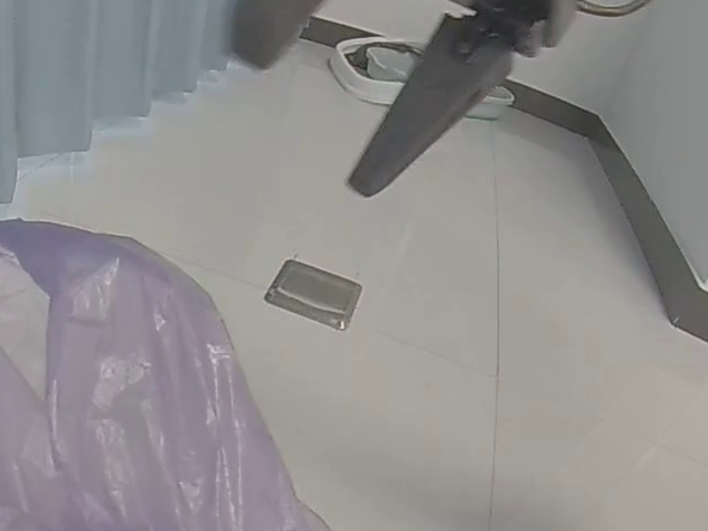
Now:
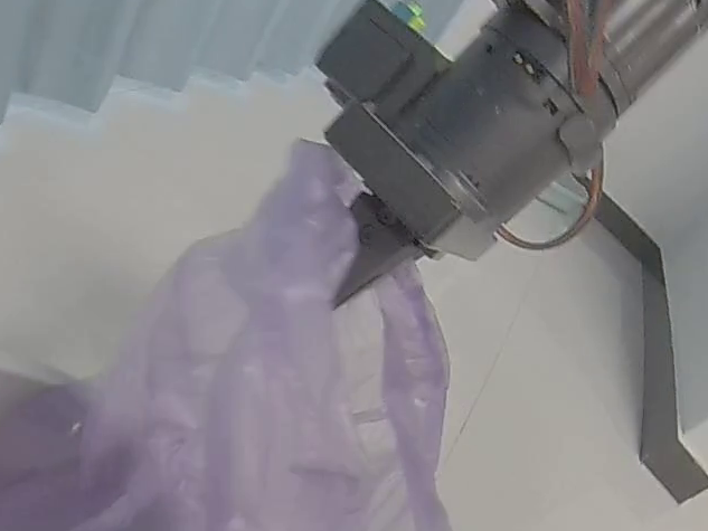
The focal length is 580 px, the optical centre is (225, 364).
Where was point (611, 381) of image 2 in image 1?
[611, 260]
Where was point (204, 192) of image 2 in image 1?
[150, 238]
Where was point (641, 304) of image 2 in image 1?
[604, 175]
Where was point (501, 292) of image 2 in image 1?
[475, 212]
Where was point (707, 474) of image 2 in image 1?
out of view
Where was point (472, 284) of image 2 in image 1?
[447, 209]
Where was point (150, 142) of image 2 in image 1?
[77, 210]
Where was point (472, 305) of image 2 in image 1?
[454, 236]
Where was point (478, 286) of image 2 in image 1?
[452, 211]
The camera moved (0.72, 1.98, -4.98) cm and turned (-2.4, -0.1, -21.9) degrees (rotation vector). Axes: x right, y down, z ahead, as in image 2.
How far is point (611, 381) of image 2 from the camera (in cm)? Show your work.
In image 1: (611, 260)
Lens distortion: too large to triangulate
Depth by eye ≈ 110.7 cm
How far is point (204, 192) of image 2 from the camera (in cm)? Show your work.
In image 1: (150, 238)
Lens distortion: small
Corrected for the turn = (150, 238) rotated by (2.4, 0.1, 21.9) degrees = (208, 194)
Shift in x = 208 - 204 = 4 px, too small to triangulate
Depth by eye ≈ 87.8 cm
